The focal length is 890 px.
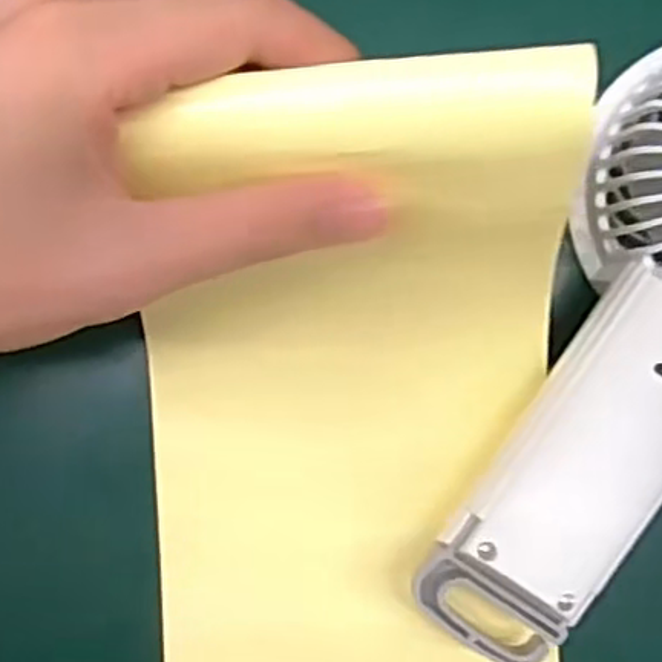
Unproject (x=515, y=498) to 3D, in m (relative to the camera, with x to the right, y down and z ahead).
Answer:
(0.044, 0.042, 0.237)

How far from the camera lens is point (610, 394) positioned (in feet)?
0.778

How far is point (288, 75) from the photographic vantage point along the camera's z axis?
19.9cm

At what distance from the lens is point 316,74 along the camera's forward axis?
200 millimetres

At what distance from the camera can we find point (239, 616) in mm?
264

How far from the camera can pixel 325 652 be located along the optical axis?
0.268m

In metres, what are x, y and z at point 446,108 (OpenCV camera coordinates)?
(0.023, -0.049, 0.202)

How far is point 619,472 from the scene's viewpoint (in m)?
0.238

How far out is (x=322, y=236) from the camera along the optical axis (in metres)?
0.208

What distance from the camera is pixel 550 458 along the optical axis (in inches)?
9.35

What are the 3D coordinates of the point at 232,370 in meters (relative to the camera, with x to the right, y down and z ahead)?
(-0.031, 0.012, 0.264)

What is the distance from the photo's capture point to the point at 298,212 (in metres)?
0.204
